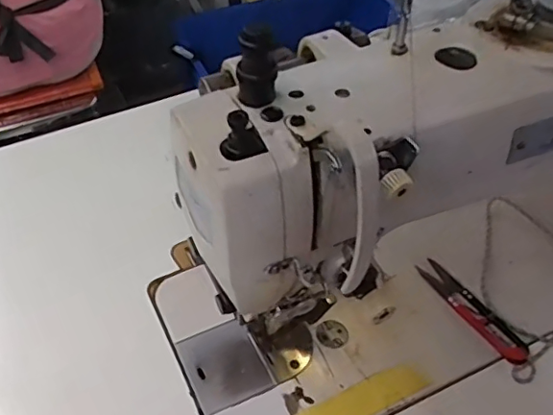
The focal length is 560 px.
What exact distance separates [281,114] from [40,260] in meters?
0.323

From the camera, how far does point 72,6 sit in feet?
3.416

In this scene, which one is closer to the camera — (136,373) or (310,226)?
(310,226)

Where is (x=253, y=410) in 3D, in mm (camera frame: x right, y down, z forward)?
(-16, 145, 402)

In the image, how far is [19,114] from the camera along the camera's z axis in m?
1.103

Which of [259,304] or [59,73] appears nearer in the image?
[259,304]

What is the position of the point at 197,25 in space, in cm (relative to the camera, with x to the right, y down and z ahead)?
(-22.5, -51.6, 158.8)

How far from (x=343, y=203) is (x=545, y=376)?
0.258 m

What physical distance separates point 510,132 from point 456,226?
0.210 meters

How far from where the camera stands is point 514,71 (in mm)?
308

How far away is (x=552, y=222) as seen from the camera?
0.489m

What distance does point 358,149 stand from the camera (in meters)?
0.231

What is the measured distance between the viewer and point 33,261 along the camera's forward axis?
1.622 feet

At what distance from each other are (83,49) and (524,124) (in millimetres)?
989

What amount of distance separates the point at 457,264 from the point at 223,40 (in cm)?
122.8

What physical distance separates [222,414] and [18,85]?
887 millimetres

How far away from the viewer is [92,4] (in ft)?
3.574

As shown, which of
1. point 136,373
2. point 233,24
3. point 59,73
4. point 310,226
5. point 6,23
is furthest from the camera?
point 233,24

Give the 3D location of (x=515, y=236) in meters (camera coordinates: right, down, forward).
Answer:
(0.201, 0.025, 0.495)

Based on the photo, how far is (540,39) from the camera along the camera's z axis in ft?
1.055

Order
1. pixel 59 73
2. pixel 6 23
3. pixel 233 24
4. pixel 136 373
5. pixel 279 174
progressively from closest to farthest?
pixel 279 174 → pixel 136 373 → pixel 6 23 → pixel 59 73 → pixel 233 24

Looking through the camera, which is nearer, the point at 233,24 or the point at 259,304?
the point at 259,304

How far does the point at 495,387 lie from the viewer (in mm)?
418
